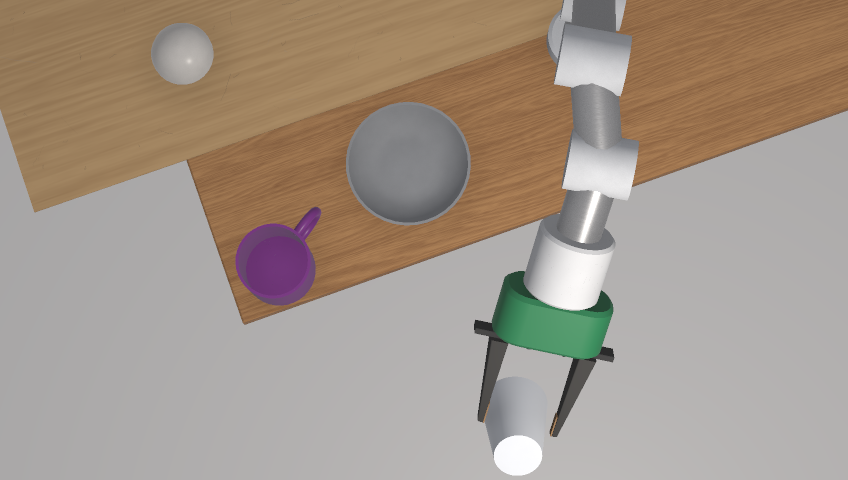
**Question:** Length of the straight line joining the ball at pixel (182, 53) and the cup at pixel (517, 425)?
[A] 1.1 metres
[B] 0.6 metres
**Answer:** B

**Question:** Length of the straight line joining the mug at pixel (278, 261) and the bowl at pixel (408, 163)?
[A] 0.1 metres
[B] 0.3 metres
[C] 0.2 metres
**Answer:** C

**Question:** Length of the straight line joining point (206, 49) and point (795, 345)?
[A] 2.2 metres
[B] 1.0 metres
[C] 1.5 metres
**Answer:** B

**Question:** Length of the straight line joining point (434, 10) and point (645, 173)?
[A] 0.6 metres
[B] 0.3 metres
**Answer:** B

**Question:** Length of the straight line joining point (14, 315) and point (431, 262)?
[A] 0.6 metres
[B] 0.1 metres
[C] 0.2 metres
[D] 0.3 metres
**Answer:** A

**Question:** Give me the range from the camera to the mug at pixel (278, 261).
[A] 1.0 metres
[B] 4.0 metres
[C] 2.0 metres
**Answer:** C

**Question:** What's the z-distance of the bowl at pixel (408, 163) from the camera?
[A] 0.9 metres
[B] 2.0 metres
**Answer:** B

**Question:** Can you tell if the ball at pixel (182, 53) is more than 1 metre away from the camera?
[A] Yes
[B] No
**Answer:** A

